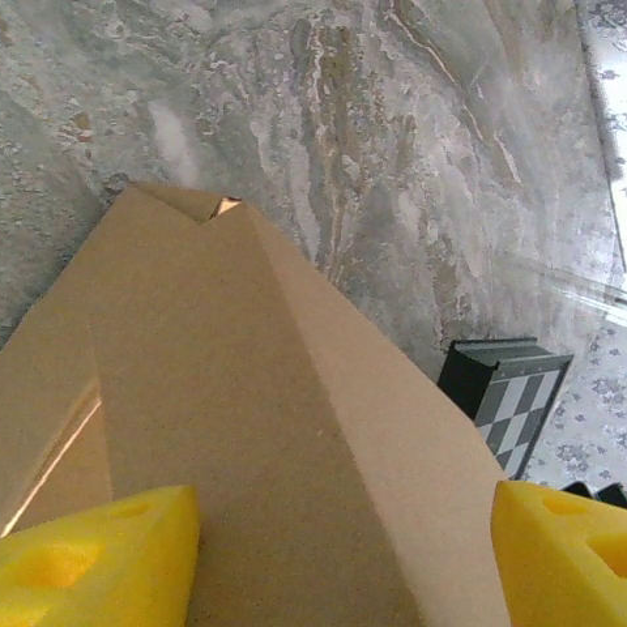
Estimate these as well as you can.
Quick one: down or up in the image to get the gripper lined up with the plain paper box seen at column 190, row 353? up
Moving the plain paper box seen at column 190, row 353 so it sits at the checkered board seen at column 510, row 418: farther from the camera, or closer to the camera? farther
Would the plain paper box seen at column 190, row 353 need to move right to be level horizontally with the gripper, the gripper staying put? yes
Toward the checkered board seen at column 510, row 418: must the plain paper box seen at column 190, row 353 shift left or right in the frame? right
